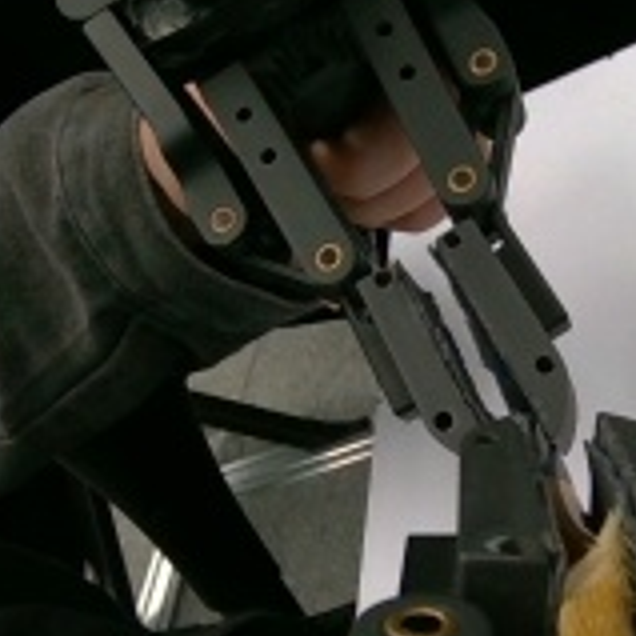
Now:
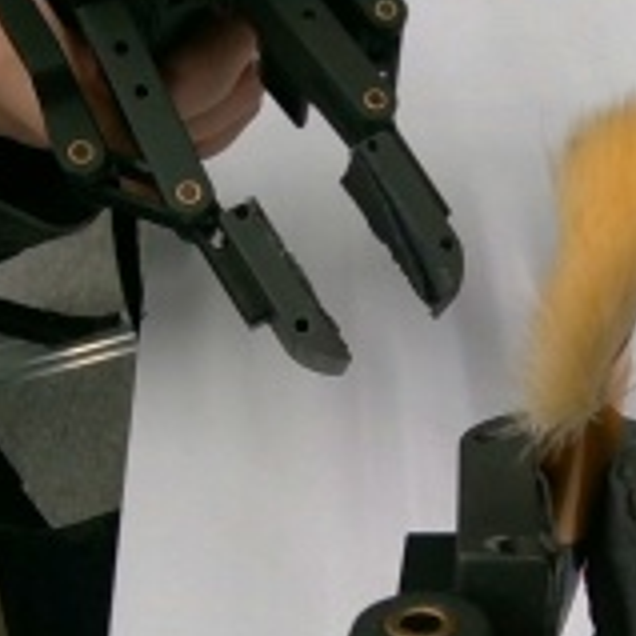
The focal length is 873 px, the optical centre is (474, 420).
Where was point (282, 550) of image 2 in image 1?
hidden
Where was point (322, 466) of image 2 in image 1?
hidden
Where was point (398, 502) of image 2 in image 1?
hidden
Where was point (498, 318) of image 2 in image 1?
out of view
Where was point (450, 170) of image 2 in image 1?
out of view
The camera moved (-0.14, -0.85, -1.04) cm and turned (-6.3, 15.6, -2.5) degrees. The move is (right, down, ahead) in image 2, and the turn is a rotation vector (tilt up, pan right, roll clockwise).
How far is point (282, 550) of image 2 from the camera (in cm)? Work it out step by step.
Match in image 1: hidden, so can't triangulate
Depth by eye ≈ 27.1 cm
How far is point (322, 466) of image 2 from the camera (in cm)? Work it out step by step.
Match in image 1: hidden, so can't triangulate
Depth by eye ≈ 28.6 cm
